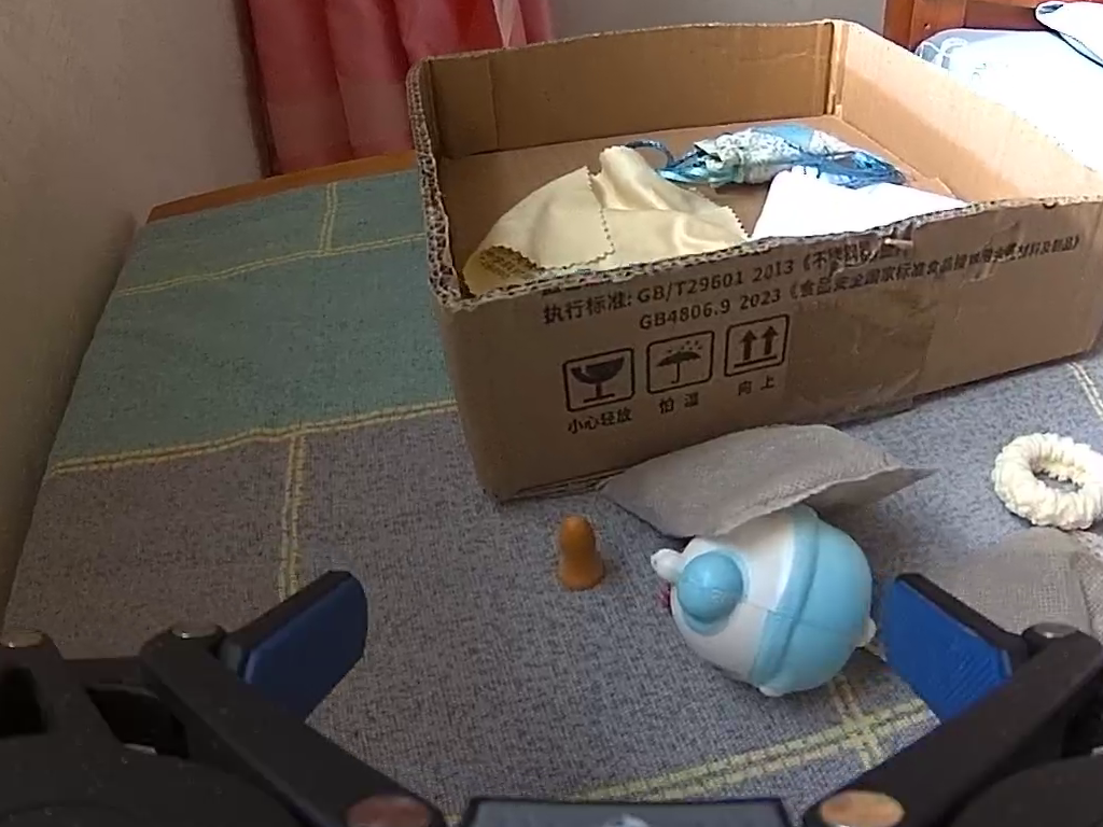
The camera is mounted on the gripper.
With 12 o'clock as straight ahead, which is closer to the direction of the toy for a viewer in front of the camera looking back at it: 9 o'clock or 3 o'clock?
9 o'clock.

To slip past the toy without contact, should the gripper travel along the right or left part of the frame?
Left.

